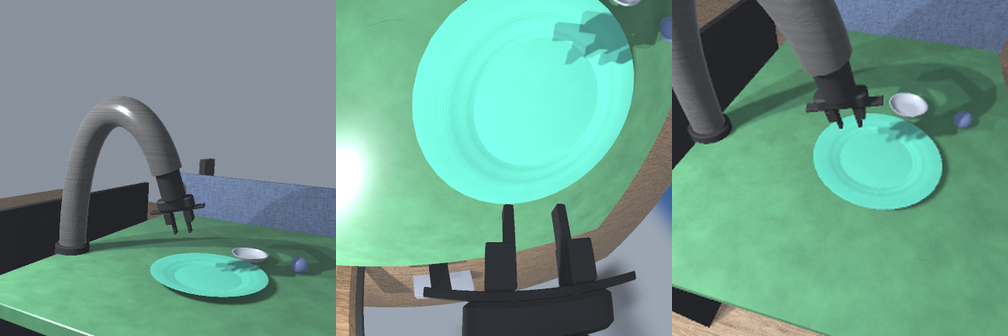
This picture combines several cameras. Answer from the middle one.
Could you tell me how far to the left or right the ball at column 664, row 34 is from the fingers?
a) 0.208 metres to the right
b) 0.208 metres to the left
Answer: a
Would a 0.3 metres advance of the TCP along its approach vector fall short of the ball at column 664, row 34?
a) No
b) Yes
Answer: a
